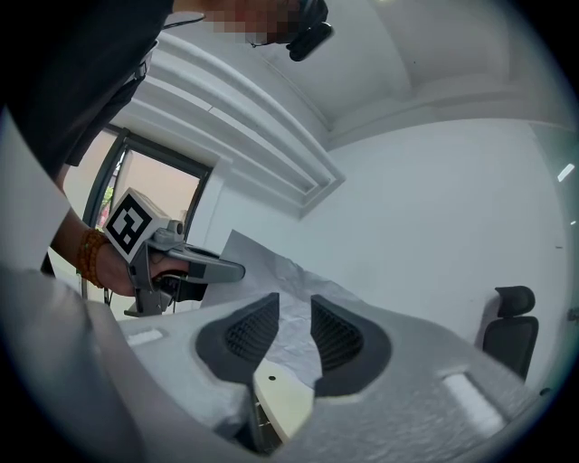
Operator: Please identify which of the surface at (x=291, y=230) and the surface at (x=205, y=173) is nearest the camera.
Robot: The surface at (x=205, y=173).
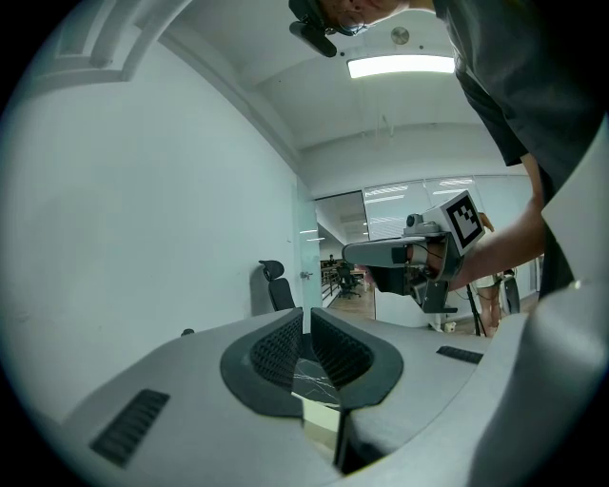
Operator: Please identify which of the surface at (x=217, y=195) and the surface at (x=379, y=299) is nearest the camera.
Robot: The surface at (x=217, y=195).
